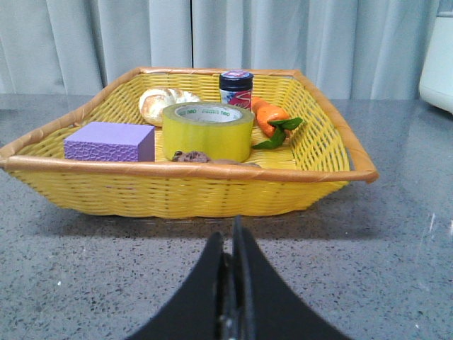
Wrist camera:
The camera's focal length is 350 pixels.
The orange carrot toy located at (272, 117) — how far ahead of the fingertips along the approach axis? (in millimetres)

Roughly 356 mm.

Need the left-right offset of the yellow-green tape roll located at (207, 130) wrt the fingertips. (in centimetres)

Left 2.4 cm.

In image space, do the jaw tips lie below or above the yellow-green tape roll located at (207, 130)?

Below.

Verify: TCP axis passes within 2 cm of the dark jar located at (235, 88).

Yes.

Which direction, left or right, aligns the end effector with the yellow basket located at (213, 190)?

Left.

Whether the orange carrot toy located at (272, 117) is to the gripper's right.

Yes.

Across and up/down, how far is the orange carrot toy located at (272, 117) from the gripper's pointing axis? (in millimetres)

Right 59 mm and down 37 mm.

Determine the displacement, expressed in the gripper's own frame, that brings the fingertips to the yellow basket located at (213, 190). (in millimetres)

Left 12 mm, down 42 mm and forward 141 mm.

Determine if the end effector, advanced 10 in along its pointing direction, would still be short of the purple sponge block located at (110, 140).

No.

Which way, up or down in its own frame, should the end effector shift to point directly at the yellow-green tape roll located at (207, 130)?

Down.

